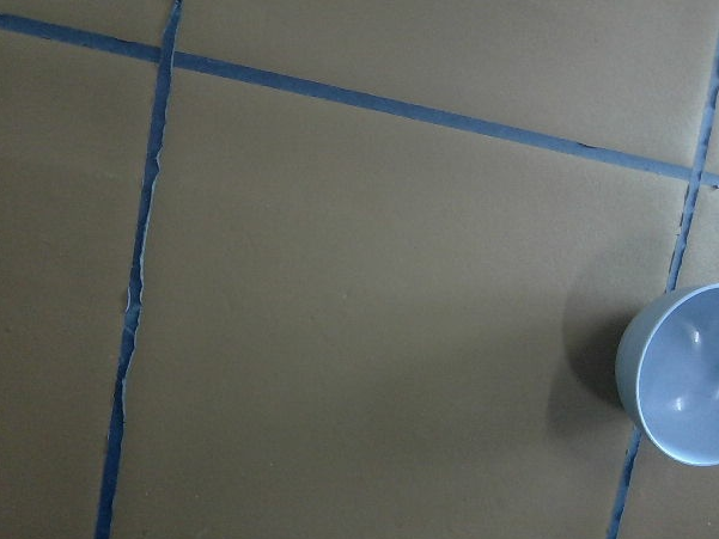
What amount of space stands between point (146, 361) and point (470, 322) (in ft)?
0.76

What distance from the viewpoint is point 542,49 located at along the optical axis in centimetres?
40.2

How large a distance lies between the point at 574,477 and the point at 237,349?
28.6 centimetres

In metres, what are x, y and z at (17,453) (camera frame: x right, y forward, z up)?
(-0.226, 0.365, -0.122)

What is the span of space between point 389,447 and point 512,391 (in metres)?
0.10

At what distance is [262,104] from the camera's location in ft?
1.22

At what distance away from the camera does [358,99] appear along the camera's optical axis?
0.38m

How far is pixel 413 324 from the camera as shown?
40.7cm

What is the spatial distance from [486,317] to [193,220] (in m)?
0.22

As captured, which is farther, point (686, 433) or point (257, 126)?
point (686, 433)

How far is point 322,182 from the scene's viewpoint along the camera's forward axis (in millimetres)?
383

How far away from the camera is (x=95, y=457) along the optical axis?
1.228 ft

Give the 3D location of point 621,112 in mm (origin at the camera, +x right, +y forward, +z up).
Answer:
(197, 420, 118)

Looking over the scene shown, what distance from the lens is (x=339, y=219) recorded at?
38.8 centimetres

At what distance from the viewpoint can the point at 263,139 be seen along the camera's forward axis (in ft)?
1.22

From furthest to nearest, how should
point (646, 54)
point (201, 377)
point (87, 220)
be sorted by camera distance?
point (646, 54), point (201, 377), point (87, 220)

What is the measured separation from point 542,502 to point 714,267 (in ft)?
0.77

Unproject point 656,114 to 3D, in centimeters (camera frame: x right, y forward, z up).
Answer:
(22.6, 42.5, 11.9)

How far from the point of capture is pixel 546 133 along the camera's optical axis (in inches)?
16.14

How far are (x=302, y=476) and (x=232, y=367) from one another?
0.314 feet

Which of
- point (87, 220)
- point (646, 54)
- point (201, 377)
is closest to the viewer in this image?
point (87, 220)

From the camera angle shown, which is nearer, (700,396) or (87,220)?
(87,220)

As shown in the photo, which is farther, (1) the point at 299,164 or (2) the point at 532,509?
(2) the point at 532,509
